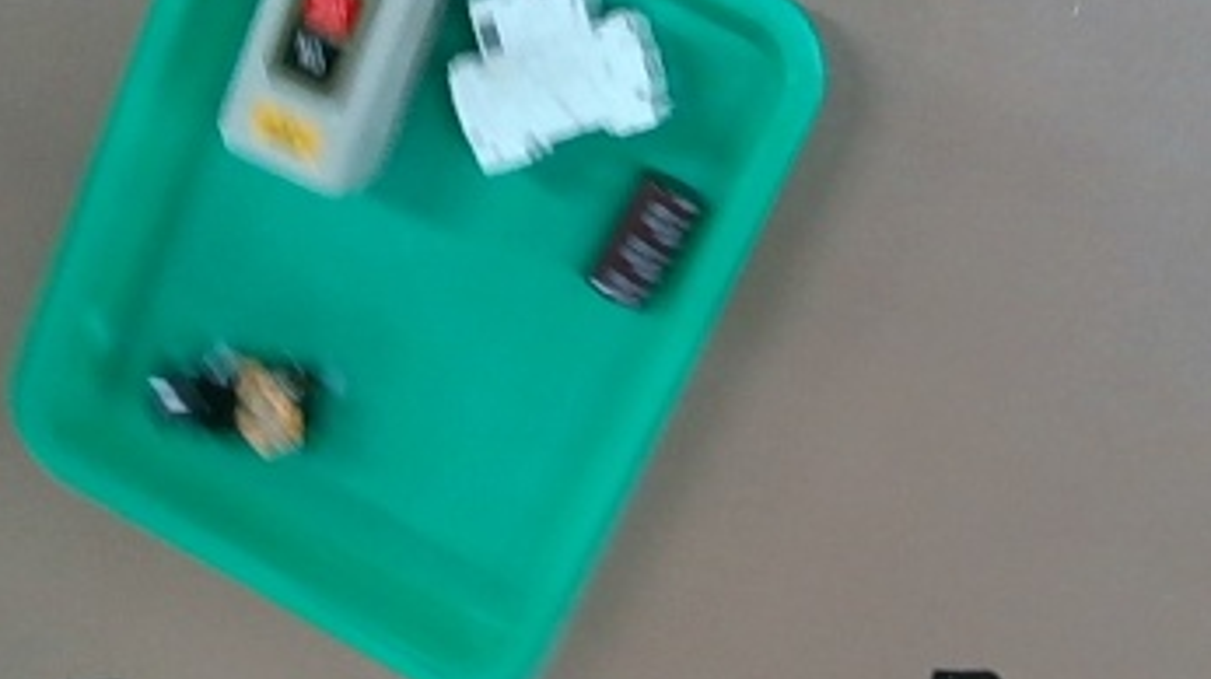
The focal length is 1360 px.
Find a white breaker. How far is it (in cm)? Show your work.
Position in the image: (554, 68)
Endpoints: (450, 84), (649, 28)
Size in the image = sqrt((649 - 450)**2 + (84 - 28)**2) = 207 px
True size ~ 8.1 cm
Distance = focal length * true size / size in the image = 1360 * 8.1 / 207 = 53.2 cm
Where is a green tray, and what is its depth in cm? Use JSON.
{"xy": [155, 386], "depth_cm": 58.6}
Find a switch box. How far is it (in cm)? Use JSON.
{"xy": [323, 47], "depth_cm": 52.4}
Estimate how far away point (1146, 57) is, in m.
0.506
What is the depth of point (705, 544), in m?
0.574
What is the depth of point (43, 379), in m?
0.602
